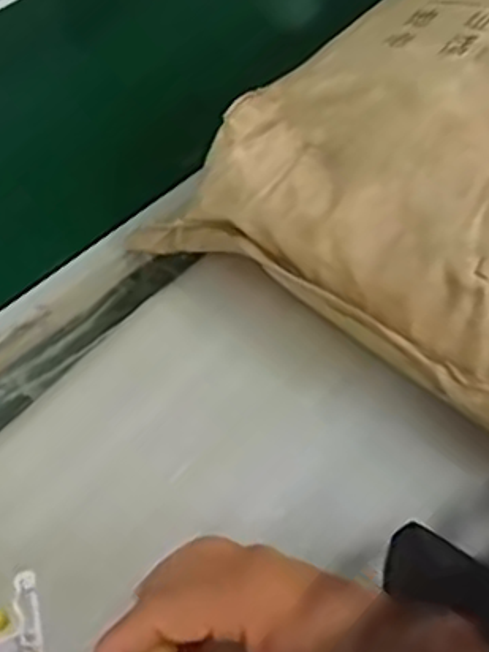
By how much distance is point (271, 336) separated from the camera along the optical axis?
557 millimetres

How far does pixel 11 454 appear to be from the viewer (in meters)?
0.532

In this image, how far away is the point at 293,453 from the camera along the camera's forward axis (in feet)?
1.826

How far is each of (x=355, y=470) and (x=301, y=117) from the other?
0.210m

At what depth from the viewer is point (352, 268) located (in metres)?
0.516

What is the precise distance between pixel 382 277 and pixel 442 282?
0.032m

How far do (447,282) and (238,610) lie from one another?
209 millimetres

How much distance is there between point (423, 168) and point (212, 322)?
154 mm

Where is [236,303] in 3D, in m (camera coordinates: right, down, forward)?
(-0.006, -0.015, 0.556)

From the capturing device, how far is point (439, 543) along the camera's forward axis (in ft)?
1.490

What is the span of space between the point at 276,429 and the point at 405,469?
0.245 feet

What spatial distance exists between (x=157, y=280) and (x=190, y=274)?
5.6 centimetres

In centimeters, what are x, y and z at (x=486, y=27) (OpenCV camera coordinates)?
(14.5, -18.0, 55.2)

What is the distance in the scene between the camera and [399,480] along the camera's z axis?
54.8cm

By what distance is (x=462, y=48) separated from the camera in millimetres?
543

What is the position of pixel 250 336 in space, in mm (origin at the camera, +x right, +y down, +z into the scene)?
(2, 5, 558)

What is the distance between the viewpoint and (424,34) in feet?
1.872

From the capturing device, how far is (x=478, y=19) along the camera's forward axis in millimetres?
560

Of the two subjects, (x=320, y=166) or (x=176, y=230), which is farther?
(x=176, y=230)
